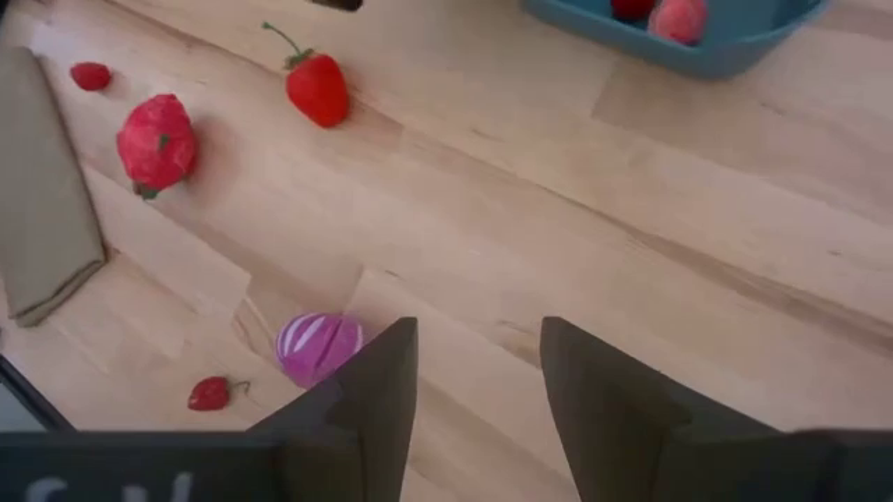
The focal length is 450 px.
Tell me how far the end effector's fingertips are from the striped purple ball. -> 16.5 cm.
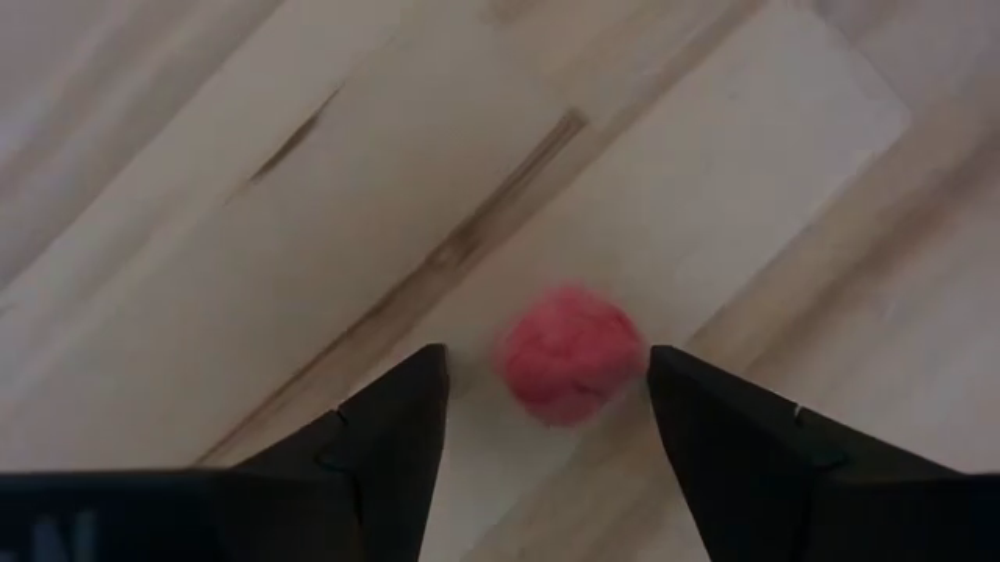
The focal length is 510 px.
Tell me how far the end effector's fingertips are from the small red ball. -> 0.7 cm.
